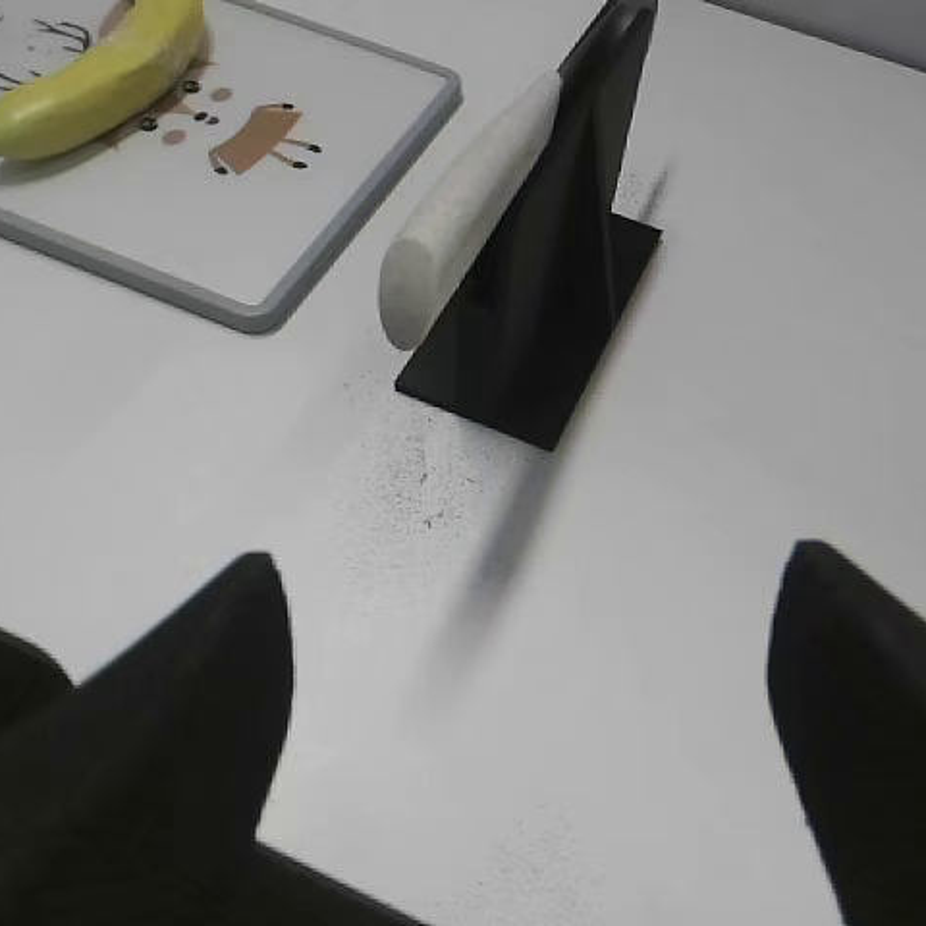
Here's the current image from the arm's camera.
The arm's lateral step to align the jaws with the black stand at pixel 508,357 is 8 millimetres to the left.
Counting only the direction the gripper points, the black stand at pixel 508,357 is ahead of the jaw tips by 279 millimetres.
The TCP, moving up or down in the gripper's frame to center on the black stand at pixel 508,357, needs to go 67 millimetres down.
